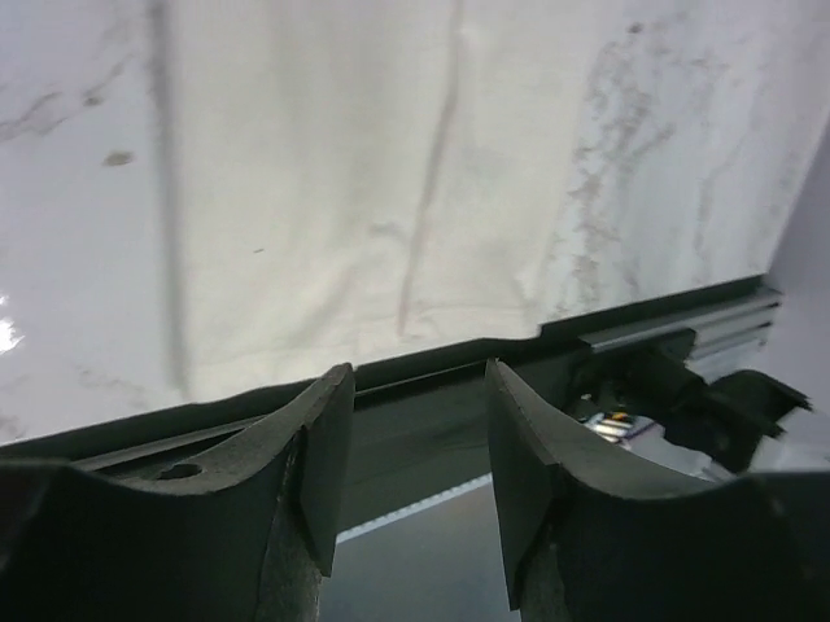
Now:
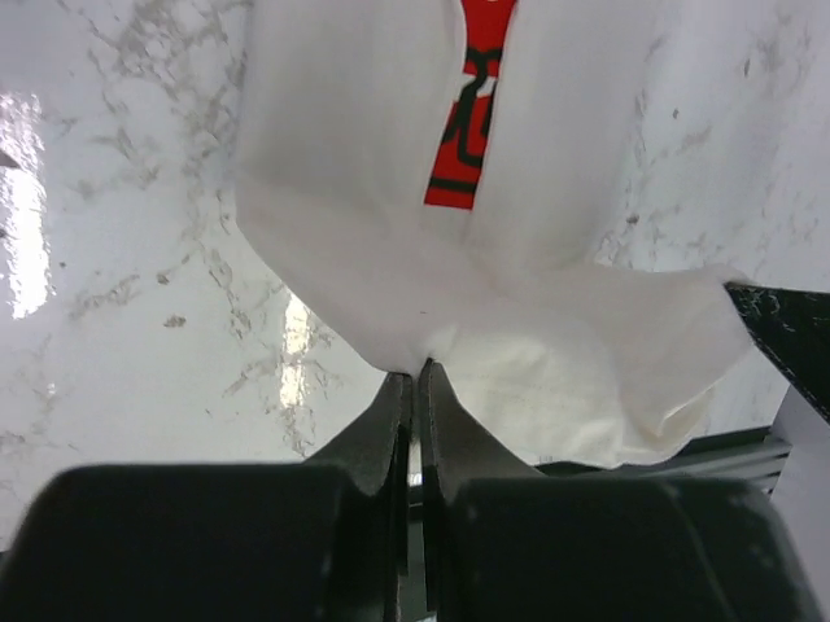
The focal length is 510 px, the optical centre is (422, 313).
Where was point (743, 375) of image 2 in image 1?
[742, 218]
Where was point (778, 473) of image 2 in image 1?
[769, 324]
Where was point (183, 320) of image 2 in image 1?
[129, 154]
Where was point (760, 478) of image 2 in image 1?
[753, 329]
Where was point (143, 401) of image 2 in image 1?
[97, 263]
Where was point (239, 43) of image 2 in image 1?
out of view
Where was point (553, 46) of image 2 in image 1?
out of view
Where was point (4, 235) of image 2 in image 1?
out of view
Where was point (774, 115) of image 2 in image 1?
out of view
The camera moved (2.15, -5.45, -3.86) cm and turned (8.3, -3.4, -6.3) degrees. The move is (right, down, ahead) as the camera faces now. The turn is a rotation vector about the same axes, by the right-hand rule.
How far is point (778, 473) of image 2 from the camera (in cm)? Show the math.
In image 1: (769, 324)
Lens distortion: small
With the camera's turn undone = (769, 324) rotated by (-8.3, 3.4, 6.3) degrees = (815, 443)
Parallax in x = 815 − 778 = 37 px
Pixels from centre = 815 − 422 = 393 px
Depth = (focal length × move right − pixels from centre × move ahead) / parallax = (510 × 2.15 − 393 × (-3.86)) / 37 = (1096.5 − (-1516.98)) / 37 = 2613.48 / 37 = 70.6 cm
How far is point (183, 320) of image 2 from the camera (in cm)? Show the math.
In image 1: (129, 154)
Lens distortion: small
With the camera's turn undone = (129, 154) rotated by (-8.3, 3.4, 6.3) degrees = (192, 208)
Parallax in y = 208 − 320 = -112 px
Pixels from centre = 208 − 313 = -105 px
Depth = (focal length × move down − pixels from centre × move ahead) / parallax = (510 × (-5.45) − (-105) × (-3.86)) / (-112) = (-2779.5 − 405.3) / (-112) = -3184.8 / (-112) = 28.4 cm
